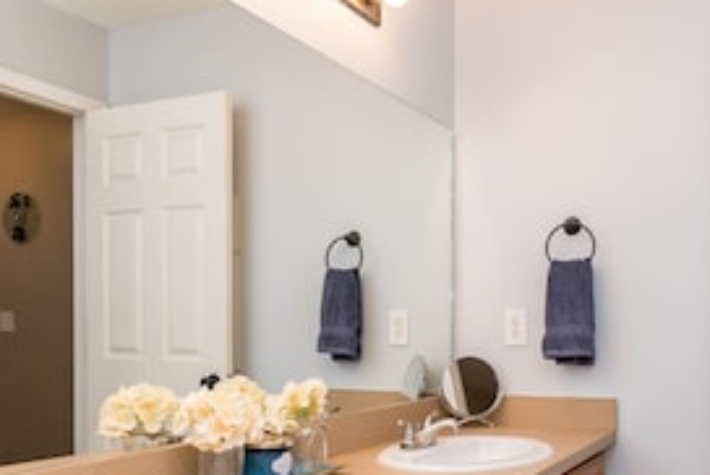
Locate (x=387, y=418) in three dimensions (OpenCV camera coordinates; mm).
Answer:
(102, 519, 2059)

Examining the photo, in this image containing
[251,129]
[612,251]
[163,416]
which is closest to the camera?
[163,416]

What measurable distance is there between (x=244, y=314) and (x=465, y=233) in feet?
2.99

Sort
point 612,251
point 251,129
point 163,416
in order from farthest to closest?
point 612,251, point 251,129, point 163,416

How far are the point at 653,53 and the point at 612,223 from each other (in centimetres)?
51

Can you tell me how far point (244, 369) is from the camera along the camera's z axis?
1673mm

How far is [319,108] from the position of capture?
1.95m

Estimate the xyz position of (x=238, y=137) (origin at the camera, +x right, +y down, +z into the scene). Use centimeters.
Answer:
(-24, -21, 174)

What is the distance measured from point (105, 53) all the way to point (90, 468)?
28.3 inches

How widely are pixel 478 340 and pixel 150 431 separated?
119 centimetres

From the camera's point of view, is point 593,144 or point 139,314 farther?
point 593,144

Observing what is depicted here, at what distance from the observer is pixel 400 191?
2203mm

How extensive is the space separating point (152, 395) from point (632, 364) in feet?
4.40

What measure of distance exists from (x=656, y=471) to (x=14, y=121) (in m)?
1.77

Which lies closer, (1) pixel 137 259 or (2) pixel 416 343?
(1) pixel 137 259

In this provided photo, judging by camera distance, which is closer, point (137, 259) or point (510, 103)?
point (137, 259)

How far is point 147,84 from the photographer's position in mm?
1503

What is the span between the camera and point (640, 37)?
7.02 ft

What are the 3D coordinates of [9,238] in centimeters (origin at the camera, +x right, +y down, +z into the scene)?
(-53, 1, 129)

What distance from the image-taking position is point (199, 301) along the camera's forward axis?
160 cm

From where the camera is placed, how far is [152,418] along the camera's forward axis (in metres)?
1.40

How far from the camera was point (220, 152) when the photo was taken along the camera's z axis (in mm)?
1702

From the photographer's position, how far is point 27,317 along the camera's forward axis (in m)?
1.33
